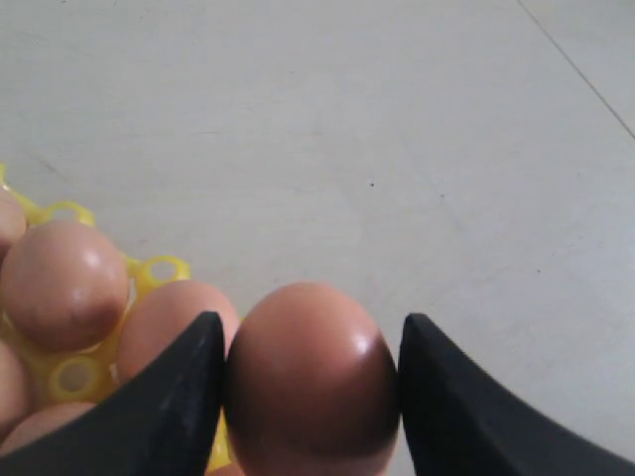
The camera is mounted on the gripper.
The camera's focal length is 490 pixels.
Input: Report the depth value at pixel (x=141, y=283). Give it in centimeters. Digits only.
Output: 19.3
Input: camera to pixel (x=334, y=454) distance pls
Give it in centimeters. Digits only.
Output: 10.1
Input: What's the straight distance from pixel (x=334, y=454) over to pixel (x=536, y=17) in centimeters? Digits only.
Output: 45.9
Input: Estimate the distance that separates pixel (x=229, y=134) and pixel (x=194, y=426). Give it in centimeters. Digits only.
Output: 22.7
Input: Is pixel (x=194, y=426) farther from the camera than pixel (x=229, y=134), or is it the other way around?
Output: pixel (x=229, y=134)
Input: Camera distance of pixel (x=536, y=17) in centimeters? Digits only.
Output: 44.6
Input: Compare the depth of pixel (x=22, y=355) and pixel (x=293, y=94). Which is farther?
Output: pixel (x=293, y=94)
